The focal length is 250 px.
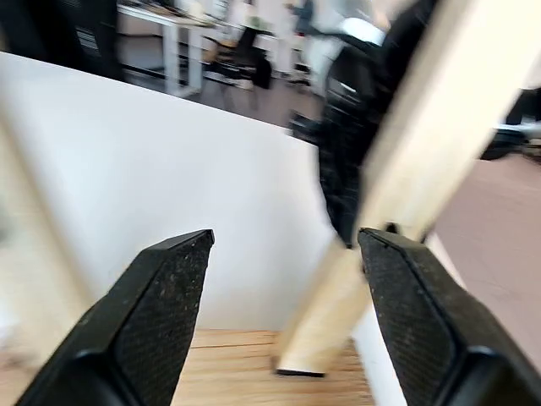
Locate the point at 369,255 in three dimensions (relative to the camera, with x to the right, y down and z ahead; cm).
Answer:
(3.3, 1.3, 9.1)

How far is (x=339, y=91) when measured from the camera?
0.159 metres

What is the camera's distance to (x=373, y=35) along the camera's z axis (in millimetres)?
165

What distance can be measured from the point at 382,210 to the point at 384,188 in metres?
0.012

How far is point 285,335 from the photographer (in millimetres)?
195

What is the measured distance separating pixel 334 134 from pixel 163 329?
145 mm

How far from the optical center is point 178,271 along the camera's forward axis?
7.3 cm

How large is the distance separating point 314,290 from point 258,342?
0.221 feet

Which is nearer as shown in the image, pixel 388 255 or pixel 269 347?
pixel 388 255

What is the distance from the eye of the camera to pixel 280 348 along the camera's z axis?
196 mm

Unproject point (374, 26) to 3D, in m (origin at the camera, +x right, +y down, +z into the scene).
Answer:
(0.064, -0.126, 0.168)

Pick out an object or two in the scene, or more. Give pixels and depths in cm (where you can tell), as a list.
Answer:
- slanted leg (397, 169)
- seat board (244, 369): 17.9 cm

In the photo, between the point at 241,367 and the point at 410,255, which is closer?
the point at 410,255

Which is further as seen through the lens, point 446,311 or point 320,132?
point 320,132

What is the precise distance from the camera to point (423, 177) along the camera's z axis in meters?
0.125

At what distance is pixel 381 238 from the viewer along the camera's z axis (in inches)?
3.27

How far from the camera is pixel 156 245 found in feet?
0.251
